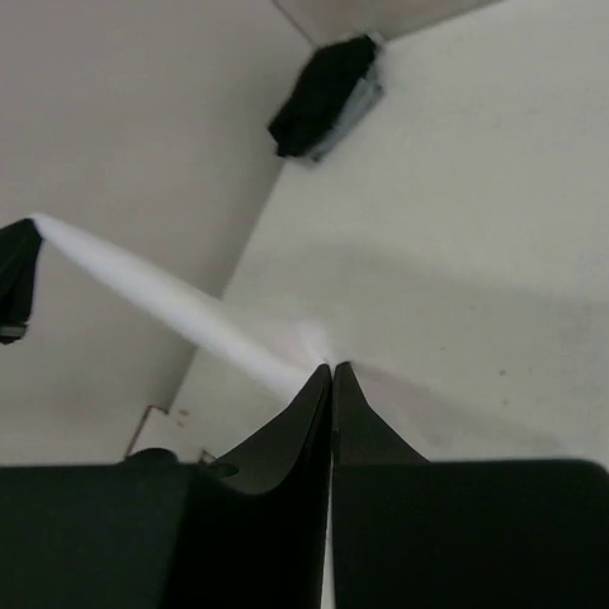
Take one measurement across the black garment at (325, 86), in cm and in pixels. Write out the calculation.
Actual span ≈ 22.5 cm
Opposite edges: (280, 156), (357, 37)
Span in pixels = sqrt((357 - 280)^2 + (156 - 37)^2) = 142 px
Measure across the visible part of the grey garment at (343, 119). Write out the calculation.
Actual span ≈ 15.8 cm
Opposite edges: (309, 159), (378, 80)
Span in pixels = sqrt((378 - 309)^2 + (159 - 80)^2) = 105 px
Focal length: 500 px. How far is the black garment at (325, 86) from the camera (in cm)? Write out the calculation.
Distance = focal length * actual span / span in pixels = 500 * 22.5 / 142 = 79.2 cm
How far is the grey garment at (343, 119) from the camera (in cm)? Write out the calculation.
Distance = focal length * actual span / span in pixels = 500 * 15.8 / 105 = 75.2 cm
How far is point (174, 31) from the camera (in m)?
0.79
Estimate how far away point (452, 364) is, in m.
0.48
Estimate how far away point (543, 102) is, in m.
0.53
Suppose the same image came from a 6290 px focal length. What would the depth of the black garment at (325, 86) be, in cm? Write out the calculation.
Distance = focal length * actual span / span in pixels = 6290 * 22.5 / 142 = 996.7 cm
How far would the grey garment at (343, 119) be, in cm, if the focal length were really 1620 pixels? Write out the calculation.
Distance = focal length * actual span / span in pixels = 1620 * 15.8 / 105 = 243.8 cm
